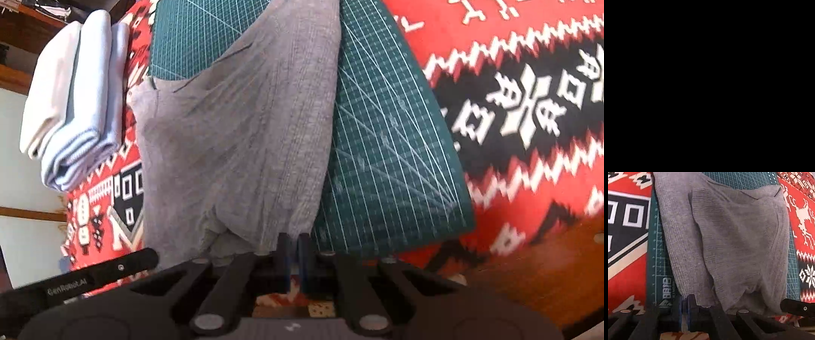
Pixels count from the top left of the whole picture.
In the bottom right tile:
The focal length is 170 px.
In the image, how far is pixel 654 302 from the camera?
0.176 meters

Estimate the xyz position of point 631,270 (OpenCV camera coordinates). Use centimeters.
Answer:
(-8.5, 1.6, 17.1)

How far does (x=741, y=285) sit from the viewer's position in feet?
0.721

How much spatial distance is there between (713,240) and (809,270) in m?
0.289

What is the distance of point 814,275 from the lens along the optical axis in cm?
38.2

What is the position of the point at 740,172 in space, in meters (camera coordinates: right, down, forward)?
(0.062, -0.165, 0.313)

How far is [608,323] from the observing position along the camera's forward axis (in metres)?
0.070

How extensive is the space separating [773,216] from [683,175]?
171 millimetres

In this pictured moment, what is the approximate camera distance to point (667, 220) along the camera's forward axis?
0.197 metres

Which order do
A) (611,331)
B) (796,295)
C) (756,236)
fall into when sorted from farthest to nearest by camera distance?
(796,295)
(756,236)
(611,331)

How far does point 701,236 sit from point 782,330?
15.9cm

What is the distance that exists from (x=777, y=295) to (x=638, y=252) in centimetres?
20.3

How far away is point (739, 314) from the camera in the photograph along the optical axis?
9.3cm

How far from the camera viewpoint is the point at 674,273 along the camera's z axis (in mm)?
184

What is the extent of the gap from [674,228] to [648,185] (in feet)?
0.237

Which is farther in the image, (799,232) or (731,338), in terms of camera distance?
(799,232)

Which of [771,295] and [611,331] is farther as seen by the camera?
[771,295]

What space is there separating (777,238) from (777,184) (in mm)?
187

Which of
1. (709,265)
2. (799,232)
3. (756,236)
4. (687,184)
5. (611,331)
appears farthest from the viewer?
(799,232)

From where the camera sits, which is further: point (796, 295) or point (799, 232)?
point (799, 232)

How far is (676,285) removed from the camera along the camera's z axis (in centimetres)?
19.3

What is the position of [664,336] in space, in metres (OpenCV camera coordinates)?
(-0.050, 0.091, 0.174)

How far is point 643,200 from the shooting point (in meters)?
0.196
